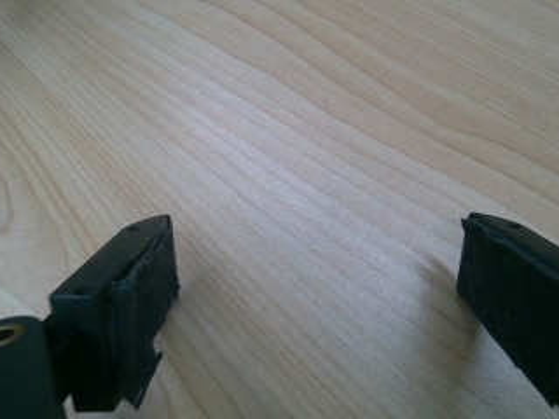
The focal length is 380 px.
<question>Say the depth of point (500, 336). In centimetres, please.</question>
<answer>Approx. 7.5 cm.</answer>
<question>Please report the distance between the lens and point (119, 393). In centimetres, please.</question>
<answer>Approx. 6.5 cm.</answer>
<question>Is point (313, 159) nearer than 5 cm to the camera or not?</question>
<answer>Nope.</answer>
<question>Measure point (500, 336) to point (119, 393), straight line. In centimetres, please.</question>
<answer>Approx. 7.3 cm.</answer>
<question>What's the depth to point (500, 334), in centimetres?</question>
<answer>Approx. 7.5 cm.</answer>
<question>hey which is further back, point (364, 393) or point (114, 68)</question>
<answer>Point (114, 68).</answer>
